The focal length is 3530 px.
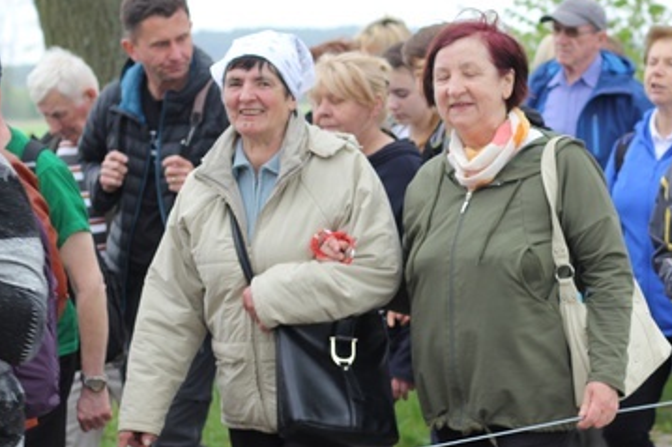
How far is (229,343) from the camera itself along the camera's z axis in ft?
34.6

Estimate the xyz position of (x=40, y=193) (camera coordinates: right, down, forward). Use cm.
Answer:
(-90, -9, 1083)

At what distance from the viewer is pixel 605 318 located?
1016 centimetres

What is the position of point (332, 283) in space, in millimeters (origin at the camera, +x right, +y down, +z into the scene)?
(-11, 174, 10255)

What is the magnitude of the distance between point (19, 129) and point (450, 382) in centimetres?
228

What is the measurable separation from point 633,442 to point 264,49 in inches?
145

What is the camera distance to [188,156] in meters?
13.9

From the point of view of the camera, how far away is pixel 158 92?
46.4 feet

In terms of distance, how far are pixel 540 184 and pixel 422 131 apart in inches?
172

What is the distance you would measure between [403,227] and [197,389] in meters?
3.08

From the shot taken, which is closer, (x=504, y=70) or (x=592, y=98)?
(x=504, y=70)

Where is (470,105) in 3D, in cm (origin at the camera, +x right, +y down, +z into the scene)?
(40, -35, 1048)

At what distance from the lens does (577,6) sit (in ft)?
53.1

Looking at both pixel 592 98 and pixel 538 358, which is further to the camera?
pixel 592 98

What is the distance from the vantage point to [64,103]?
15.7m

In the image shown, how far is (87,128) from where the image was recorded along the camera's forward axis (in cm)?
1471

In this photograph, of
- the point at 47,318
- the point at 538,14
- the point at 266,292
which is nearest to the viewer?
the point at 47,318

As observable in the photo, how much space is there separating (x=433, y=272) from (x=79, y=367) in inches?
73.7

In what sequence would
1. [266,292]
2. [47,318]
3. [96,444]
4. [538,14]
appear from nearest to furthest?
[47,318] → [266,292] → [96,444] → [538,14]

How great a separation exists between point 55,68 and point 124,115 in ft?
5.48

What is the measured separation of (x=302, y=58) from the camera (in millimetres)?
10955

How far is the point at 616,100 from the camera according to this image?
1620 cm
